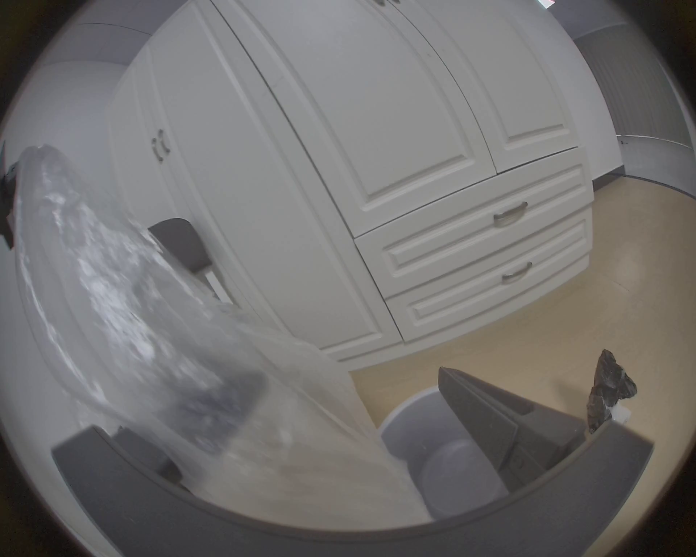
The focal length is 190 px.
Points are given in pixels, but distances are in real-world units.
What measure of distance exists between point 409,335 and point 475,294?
0.774 ft

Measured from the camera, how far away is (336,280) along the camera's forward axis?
509 mm

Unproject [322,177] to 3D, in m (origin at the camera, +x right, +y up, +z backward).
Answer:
(-0.058, 0.234, -0.400)

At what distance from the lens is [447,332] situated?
556 millimetres

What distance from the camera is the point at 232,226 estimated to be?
0.47 metres

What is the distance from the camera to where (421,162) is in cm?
36.6

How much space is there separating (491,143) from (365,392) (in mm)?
796

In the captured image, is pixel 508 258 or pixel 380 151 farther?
pixel 508 258

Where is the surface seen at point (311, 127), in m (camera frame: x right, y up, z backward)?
(-0.083, 0.344, -0.353)

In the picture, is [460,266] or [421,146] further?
[460,266]

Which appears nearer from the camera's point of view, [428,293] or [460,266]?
[460,266]

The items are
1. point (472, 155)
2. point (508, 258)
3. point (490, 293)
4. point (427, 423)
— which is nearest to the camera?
point (427, 423)

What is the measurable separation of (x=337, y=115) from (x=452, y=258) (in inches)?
17.25

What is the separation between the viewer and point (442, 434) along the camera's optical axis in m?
0.28

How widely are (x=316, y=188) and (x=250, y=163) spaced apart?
190mm

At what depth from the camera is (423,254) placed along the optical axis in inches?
17.40

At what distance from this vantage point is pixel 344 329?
580 millimetres

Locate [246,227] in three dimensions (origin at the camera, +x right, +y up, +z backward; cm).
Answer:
(-27.8, 14.0, -46.8)

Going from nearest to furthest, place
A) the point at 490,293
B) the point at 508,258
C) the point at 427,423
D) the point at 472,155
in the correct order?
the point at 427,423
the point at 472,155
the point at 508,258
the point at 490,293

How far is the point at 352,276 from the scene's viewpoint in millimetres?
498

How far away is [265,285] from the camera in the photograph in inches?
21.24

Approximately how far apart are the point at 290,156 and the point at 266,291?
0.38 meters

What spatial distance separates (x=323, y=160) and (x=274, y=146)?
5.06 inches
